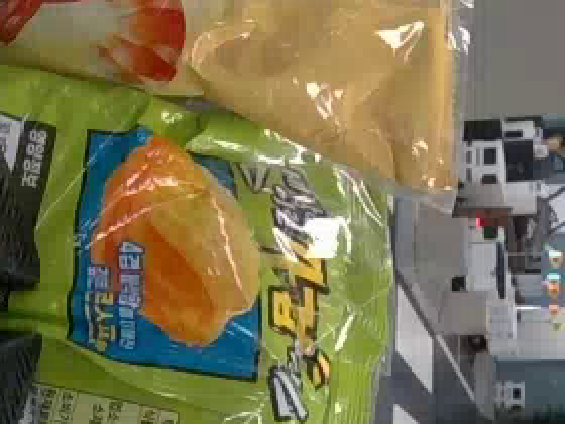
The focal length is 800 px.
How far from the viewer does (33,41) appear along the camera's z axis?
21.2 centimetres

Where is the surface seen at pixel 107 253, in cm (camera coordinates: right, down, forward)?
(-3.6, 0.9, 16.7)

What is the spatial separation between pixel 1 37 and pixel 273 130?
74 mm

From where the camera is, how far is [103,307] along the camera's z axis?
0.164 meters

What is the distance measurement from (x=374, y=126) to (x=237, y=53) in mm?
40

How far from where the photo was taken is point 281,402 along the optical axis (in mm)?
169

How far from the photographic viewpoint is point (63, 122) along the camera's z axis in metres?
0.186

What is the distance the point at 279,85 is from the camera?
213mm

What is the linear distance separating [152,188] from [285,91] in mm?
56

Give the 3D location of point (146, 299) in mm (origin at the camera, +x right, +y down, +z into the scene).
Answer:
(-28, 18, 165)

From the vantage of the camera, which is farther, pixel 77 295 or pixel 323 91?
pixel 323 91

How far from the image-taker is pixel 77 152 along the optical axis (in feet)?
0.592

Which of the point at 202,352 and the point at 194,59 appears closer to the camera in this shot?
the point at 202,352

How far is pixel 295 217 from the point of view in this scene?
189mm

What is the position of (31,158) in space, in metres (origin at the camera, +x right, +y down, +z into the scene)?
(-0.055, -0.011, 0.178)

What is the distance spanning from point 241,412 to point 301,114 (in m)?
0.085

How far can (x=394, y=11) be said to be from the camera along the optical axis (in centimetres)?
21.9

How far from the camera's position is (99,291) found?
0.165m

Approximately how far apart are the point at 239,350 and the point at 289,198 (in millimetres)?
41

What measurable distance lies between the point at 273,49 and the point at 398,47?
3.4 centimetres

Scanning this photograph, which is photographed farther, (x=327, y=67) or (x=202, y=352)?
(x=327, y=67)
